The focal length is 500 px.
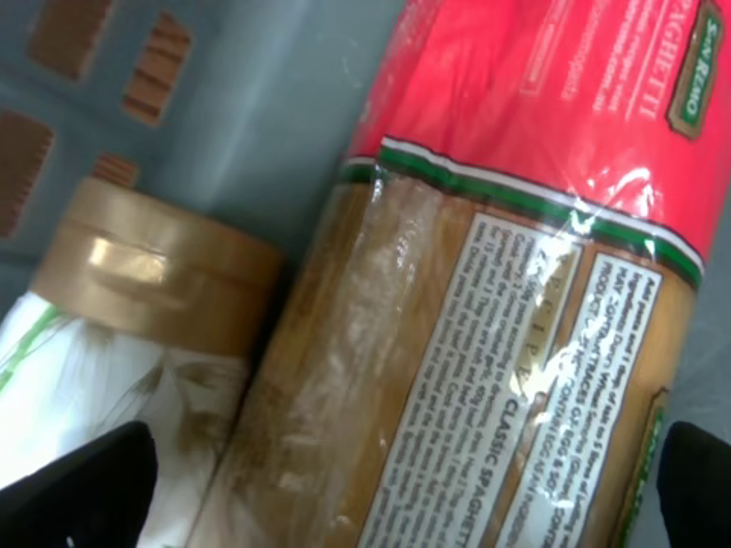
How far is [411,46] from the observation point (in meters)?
0.097

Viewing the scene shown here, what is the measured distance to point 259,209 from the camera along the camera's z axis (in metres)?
0.139

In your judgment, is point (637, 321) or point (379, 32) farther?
point (379, 32)

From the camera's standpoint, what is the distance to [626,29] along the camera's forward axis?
0.257ft

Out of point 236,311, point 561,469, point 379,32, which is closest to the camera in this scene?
point 561,469

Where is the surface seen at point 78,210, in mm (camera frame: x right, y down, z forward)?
(-56, -12, 100)

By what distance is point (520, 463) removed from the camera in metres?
0.075

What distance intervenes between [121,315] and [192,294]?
0.013m

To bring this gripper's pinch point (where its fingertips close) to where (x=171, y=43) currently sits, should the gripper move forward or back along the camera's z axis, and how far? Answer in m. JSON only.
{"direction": "forward", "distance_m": 0.029}

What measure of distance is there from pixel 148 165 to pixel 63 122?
2.4 cm

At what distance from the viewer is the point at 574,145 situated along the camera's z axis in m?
0.078

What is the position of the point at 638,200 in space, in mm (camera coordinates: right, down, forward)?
(44, -12, 76)

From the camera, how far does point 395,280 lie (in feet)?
0.276

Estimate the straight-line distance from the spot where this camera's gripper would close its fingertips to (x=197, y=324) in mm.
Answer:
46

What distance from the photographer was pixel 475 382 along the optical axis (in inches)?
3.03

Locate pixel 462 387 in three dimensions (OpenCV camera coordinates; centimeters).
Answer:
(1.5, 1.8, 7.7)

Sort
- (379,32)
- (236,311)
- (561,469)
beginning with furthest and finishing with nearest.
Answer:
1. (379,32)
2. (236,311)
3. (561,469)

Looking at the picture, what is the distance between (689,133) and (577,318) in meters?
0.037

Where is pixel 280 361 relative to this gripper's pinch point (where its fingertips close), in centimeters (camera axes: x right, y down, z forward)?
(-2.2, -1.7, 0.1)

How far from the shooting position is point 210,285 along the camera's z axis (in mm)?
101

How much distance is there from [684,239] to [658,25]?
1.41 inches

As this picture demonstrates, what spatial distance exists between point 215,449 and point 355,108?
0.303ft

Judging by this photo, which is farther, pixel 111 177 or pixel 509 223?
pixel 111 177

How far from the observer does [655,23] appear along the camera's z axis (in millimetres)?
78

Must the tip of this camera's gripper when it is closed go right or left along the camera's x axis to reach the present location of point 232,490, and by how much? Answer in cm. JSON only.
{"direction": "left", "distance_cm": 3.1}

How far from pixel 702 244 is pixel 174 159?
12.5 centimetres

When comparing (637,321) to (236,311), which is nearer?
(637,321)
